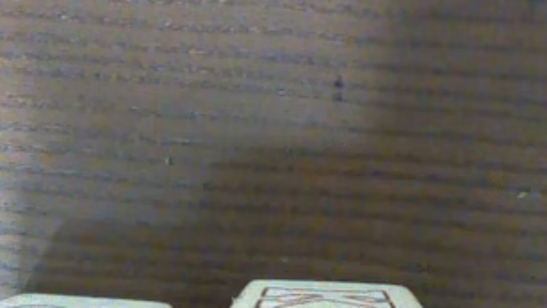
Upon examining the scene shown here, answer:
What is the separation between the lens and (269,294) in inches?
3.48

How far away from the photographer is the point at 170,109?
106 mm

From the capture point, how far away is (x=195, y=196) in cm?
10.5

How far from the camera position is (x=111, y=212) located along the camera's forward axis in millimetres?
106

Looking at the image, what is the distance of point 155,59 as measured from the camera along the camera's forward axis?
10.7 centimetres

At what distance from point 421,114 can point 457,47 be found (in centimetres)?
1.4

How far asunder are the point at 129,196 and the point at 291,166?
0.098ft

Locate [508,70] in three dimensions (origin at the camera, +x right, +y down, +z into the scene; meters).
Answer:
(0.042, -0.015, 0.101)

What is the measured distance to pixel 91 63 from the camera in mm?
108

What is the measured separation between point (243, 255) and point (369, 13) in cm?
4.9

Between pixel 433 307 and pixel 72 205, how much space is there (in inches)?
2.66

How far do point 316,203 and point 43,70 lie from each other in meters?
0.055

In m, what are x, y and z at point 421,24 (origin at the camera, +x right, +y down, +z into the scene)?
(0.026, -0.023, 0.103)

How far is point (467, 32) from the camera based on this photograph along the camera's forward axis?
0.334ft

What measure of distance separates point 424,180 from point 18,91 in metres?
0.075

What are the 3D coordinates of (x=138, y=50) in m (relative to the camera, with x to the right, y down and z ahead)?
(-0.024, -0.019, 0.107)

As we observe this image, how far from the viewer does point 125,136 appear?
10.6 cm

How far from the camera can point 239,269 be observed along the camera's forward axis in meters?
0.103
